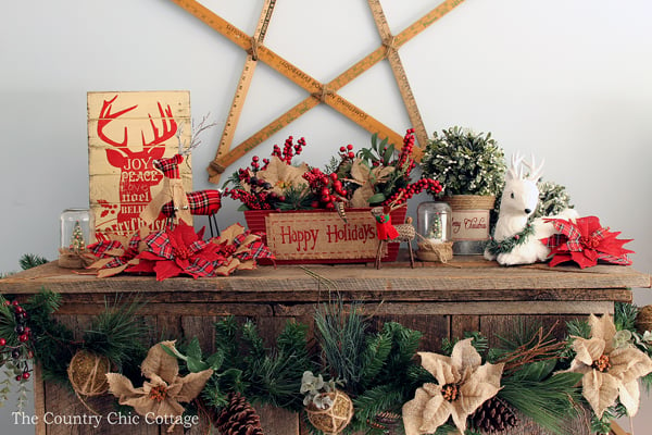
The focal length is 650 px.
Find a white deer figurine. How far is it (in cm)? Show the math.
Location: (519, 219)
Endpoints: (516, 263), (533, 156)
Size in the image = √((533 - 516)² + (263 - 156)²) = 108 px
Physical size ≈ 24.9 cm
Depth = focal length × physical size / size in the image = 650 × 24.9 / 108 = 149.9 cm
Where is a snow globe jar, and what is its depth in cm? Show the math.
Location: (435, 232)
Endpoints: (433, 201), (436, 260)
Size in the image = √((436 - 433)² + (260 - 201)²) = 59 px
Physical size ≈ 14.1 cm
Depth = focal length × physical size / size in the image = 650 × 14.1 / 59 = 155.3 cm
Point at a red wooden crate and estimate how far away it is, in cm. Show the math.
Location: (324, 233)
Endpoints: (249, 228), (399, 244)
Size in the image = √((399 - 249)² + (244 - 228)²) = 151 px
Physical size ≈ 34.8 cm
Depth = focal length × physical size / size in the image = 650 × 34.8 / 151 = 149.8 cm
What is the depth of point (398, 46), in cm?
176.1
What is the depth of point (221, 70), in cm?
180.1
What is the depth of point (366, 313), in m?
1.345
